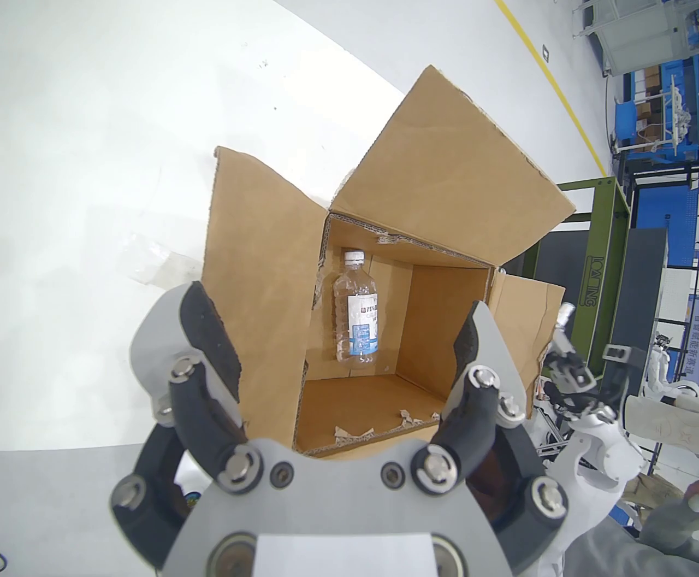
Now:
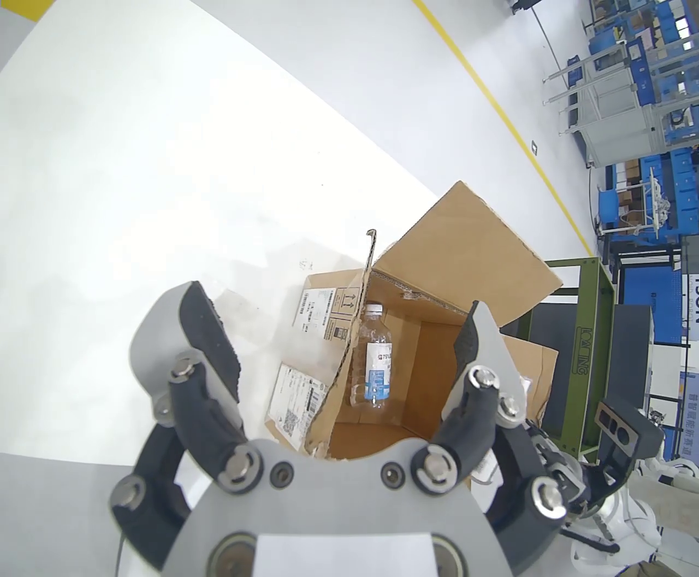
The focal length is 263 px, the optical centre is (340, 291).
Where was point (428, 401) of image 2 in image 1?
[422, 349]
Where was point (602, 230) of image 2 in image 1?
[617, 148]
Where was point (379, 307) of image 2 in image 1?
[359, 254]
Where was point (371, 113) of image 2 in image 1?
[351, 19]
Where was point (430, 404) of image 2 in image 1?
[423, 352]
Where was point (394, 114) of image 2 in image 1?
[379, 18]
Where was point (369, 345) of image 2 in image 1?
[350, 298]
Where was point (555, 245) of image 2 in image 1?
[568, 166]
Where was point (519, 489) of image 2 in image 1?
on the gripper
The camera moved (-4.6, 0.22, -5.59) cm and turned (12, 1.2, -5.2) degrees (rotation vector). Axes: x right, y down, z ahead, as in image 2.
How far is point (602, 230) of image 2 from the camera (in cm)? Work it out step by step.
Match in image 1: (617, 148)
Lens distortion: too large to triangulate
Depth by eye ≈ 419.5 cm
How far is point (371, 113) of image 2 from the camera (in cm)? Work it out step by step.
Match in image 1: (351, 19)
Lens distortion: too large to triangulate
Depth by eye ≈ 132.2 cm
